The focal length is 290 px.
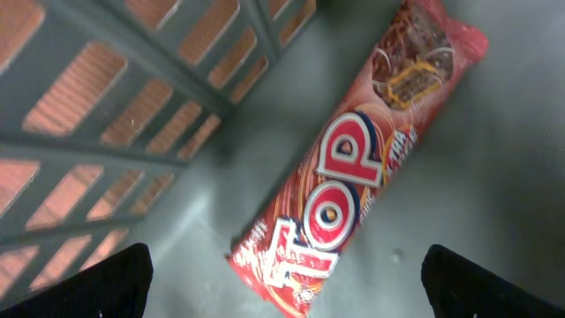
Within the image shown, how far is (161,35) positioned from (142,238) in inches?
4.67

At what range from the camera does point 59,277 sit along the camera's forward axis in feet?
0.40

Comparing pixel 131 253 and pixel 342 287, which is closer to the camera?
pixel 131 253

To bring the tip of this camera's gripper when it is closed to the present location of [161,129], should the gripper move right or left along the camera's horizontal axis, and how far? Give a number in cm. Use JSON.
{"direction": "left", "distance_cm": 4.4}

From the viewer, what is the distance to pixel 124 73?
0.07 metres

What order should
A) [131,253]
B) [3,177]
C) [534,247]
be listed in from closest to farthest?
[3,177], [131,253], [534,247]

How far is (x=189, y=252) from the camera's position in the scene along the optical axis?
16.0cm

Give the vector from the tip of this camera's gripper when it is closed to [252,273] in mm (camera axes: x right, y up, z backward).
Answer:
(-15, -23, -48)

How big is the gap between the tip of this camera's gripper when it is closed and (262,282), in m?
0.06

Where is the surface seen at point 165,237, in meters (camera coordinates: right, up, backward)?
(-0.067, -0.044, -0.160)

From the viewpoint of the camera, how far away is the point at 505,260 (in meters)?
0.15

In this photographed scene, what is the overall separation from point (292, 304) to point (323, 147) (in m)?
0.08

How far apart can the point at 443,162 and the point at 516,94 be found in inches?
2.02

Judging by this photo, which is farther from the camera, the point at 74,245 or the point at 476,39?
the point at 476,39

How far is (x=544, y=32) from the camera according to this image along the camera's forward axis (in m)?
0.15

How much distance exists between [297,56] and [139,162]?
93mm

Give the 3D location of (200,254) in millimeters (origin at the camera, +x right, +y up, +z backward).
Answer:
(-47, -53, -160)

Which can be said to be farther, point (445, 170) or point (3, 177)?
point (445, 170)

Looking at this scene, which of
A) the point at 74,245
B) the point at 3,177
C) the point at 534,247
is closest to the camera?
the point at 3,177

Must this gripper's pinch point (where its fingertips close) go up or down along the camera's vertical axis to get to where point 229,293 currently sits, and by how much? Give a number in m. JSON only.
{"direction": "down", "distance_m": 0.041}

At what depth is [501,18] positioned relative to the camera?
0.488 ft

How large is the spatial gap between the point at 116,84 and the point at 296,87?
0.10m

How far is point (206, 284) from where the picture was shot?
6.28 inches

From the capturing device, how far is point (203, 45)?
0.09 metres

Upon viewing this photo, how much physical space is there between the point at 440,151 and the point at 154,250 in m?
0.17

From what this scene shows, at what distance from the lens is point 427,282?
0.304 feet

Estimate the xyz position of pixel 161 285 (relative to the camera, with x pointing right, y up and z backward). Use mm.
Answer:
(-69, -72, -161)
